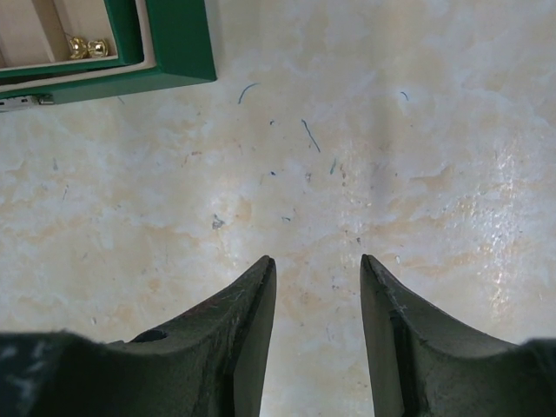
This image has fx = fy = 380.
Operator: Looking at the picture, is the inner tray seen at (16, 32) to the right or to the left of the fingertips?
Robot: Left.
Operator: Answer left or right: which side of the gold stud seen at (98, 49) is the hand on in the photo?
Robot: Right.
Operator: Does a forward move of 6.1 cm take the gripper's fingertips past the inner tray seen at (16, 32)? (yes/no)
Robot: No.
